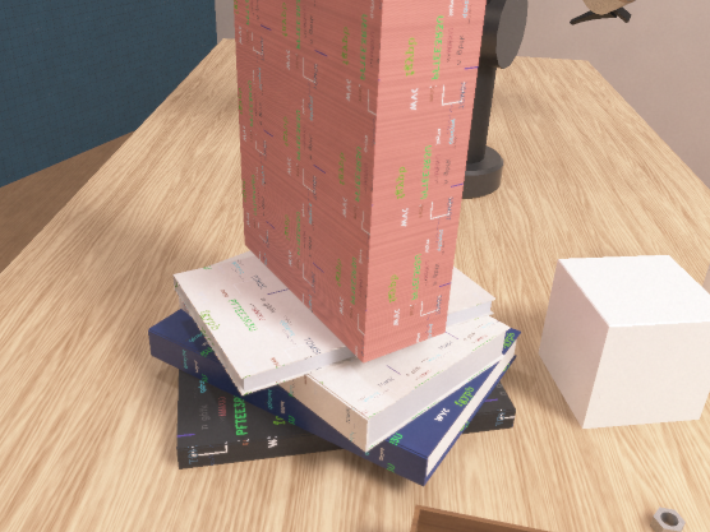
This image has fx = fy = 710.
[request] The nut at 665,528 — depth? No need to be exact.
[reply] 0.41 m
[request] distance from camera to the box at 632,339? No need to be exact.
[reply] 0.45 m
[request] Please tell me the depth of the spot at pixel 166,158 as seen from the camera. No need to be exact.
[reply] 0.88 m
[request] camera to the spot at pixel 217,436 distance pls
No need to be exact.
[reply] 0.45 m
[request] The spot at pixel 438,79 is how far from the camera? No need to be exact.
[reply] 0.35 m
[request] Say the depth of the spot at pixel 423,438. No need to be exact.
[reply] 0.42 m
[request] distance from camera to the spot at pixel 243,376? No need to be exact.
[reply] 0.40 m
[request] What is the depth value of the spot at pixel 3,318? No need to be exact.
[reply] 0.58 m
